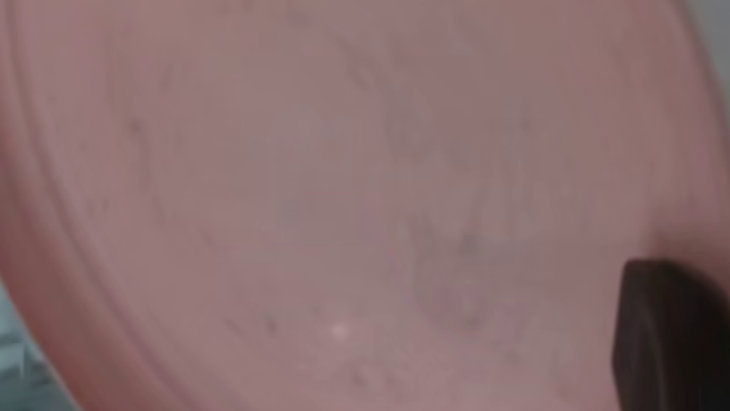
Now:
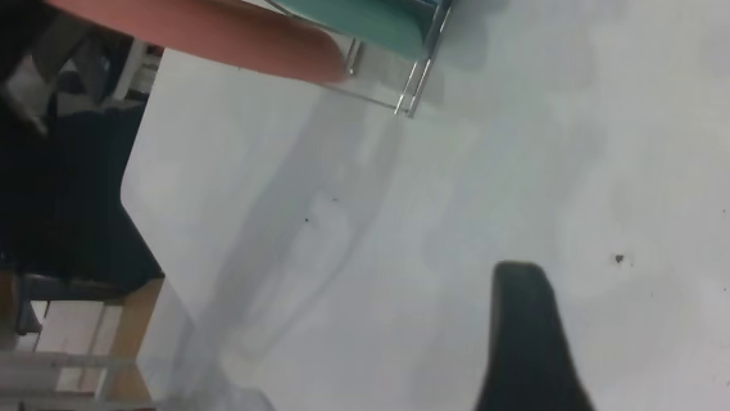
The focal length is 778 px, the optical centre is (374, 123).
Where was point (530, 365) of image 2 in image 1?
on the gripper
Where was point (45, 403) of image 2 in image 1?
out of view
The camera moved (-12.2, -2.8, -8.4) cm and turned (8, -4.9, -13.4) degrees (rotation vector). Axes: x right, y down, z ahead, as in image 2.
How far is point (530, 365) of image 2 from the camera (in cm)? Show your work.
Match in image 1: it moves with the camera, so can't triangulate
Depth by eye ≈ 9.4 cm
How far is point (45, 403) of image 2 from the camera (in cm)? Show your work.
Match in image 1: out of view, so can't triangulate
Depth by eye ≈ 158.7 cm
